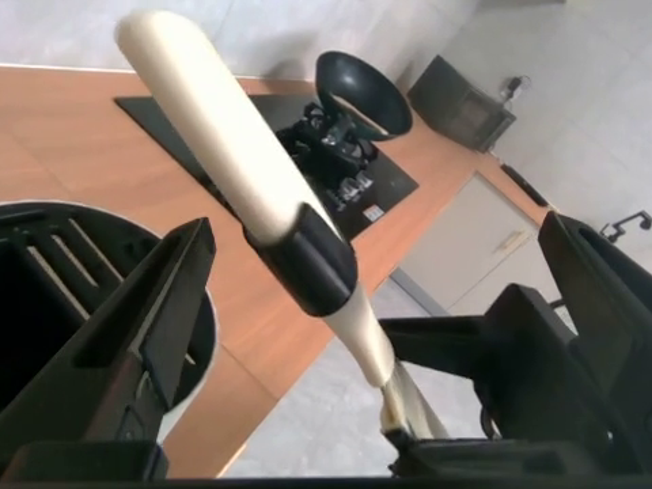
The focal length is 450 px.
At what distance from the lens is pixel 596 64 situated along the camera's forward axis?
5.596 feet

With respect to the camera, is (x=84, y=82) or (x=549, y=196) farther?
(x=549, y=196)

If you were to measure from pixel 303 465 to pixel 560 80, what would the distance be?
1782mm

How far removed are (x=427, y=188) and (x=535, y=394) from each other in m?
1.031

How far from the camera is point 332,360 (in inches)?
69.19

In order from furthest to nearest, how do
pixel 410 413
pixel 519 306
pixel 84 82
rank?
1. pixel 84 82
2. pixel 519 306
3. pixel 410 413

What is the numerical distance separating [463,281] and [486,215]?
1.145 feet

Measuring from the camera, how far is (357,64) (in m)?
1.058

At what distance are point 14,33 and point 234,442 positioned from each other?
57.8 centimetres

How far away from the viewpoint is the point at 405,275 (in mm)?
2134

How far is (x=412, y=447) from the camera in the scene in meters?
0.127

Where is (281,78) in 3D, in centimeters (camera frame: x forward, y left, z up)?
(111.0, 10.7, 41.6)

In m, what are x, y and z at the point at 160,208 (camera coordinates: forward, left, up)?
(0.566, 0.207, 0.046)

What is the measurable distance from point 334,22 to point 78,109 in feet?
2.299

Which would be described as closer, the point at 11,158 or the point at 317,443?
the point at 11,158

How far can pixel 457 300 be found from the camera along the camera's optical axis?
207.7 cm

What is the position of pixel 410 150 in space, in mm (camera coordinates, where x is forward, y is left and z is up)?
(1299, -255, 281)

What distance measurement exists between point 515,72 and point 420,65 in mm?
443

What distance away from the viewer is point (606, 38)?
5.470 ft

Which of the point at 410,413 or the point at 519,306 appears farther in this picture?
the point at 519,306

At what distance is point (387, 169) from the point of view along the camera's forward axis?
41.99 inches

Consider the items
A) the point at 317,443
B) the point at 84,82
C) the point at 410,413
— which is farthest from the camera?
the point at 317,443

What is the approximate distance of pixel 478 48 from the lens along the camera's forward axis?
189.5 cm
